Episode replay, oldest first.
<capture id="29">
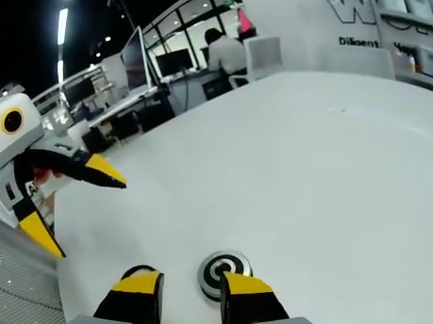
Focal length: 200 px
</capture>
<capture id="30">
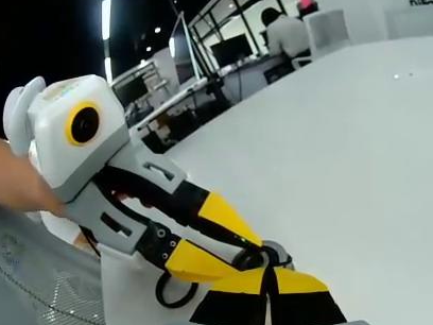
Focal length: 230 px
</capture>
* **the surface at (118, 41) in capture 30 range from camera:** 344.1 cm
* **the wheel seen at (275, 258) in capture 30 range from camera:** 12.8 cm
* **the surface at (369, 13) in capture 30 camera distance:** 147.0 cm
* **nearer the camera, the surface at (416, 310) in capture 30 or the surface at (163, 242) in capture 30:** the surface at (416, 310) in capture 30
